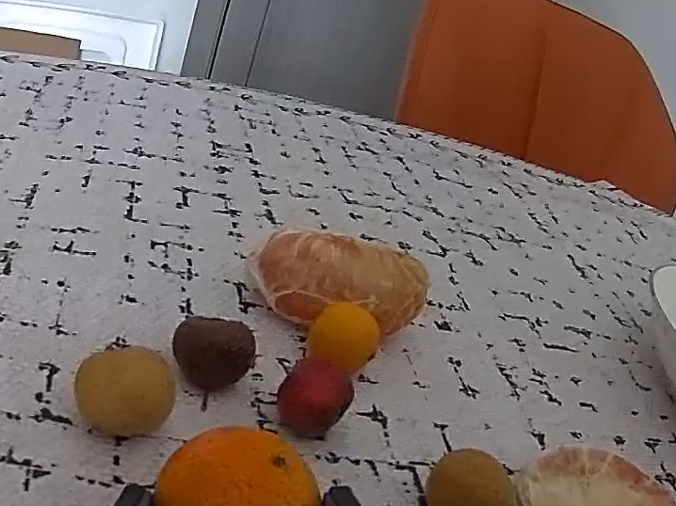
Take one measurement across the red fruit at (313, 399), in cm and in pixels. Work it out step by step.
True span: about 2.0 cm
Edge pixels: (285, 378), (340, 419)
Span in pixels = sqrt((340 - 285)^2 + (419 - 378)^2) = 69 px
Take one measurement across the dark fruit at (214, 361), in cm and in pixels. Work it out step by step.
True span: about 2.4 cm
Edge pixels: (214, 317), (214, 393)
Span in pixels = 393 - 317 = 76 px
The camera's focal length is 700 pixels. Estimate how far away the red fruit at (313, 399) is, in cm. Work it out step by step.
Depth = focal length * true span / span in pixels = 700 * 2.0 / 69 = 20.3 cm
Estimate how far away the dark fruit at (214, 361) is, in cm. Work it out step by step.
Depth = focal length * true span / span in pixels = 700 * 2.4 / 76 = 22.1 cm
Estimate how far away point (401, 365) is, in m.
0.26
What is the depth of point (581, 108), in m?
0.83
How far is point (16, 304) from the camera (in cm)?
22.7
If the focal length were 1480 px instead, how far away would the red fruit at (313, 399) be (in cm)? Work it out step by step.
Depth = focal length * true span / span in pixels = 1480 * 2.0 / 69 = 42.9 cm
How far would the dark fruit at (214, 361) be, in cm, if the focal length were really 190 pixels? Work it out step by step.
Depth = focal length * true span / span in pixels = 190 * 2.4 / 76 = 6.0 cm
